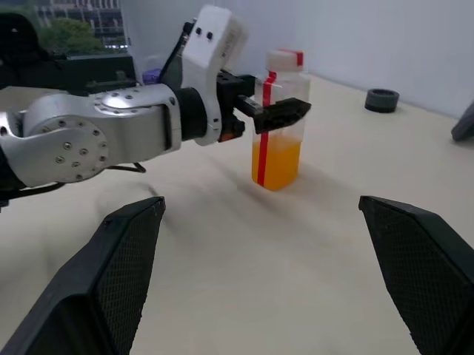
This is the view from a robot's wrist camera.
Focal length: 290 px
### longest dimension the white cap at [280, 59]
4.1 centimeters

### How much jaw opening does the white cap at [280, 59] require?
2.2 centimeters

### Need depth of the white cap at [280, 59] from the camera.
29.7 centimeters

### What distance is the bottle at [277, 148] from the camera at?
33.7 centimeters

